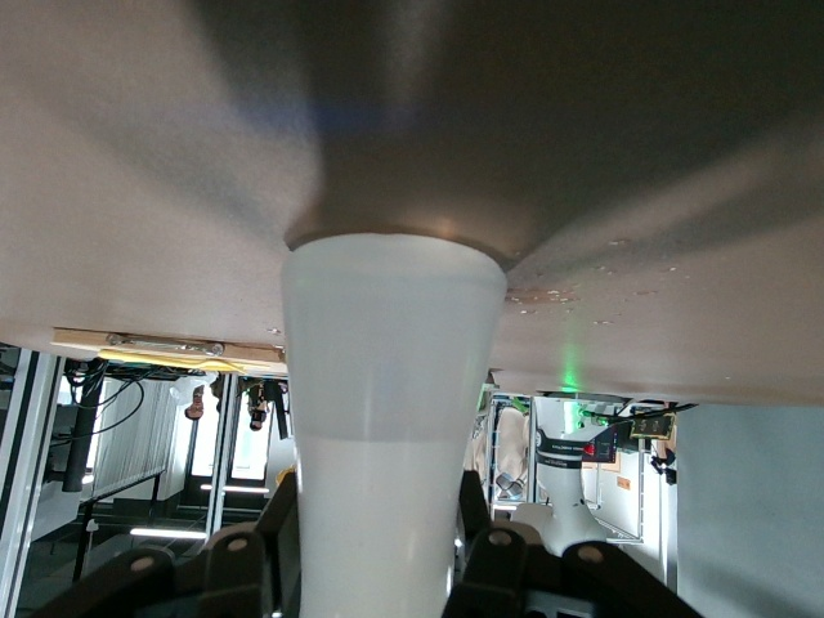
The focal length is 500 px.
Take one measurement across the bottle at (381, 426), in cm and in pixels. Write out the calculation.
Real size ≈ 4.7 cm
Edge pixels: (292, 426), (471, 426)
Size in pixels = 471 − 292 = 179 px
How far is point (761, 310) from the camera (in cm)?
18.6
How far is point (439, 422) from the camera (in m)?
0.121
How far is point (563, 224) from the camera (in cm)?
11.7
